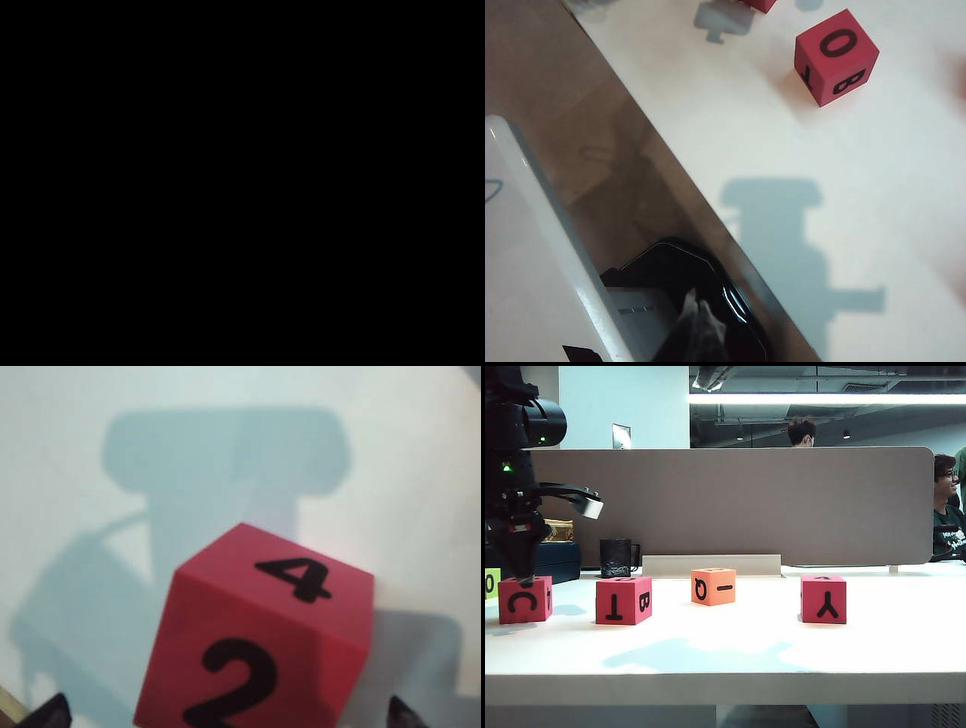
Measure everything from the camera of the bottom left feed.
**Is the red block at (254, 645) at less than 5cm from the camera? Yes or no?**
no

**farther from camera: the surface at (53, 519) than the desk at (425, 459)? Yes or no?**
yes

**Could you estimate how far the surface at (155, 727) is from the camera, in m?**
0.119m.

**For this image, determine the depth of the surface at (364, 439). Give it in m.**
It's roughly 0.129m from the lens.

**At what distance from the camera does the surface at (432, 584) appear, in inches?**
5.3in from the camera.

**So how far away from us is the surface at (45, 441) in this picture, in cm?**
Close to 16.6cm.

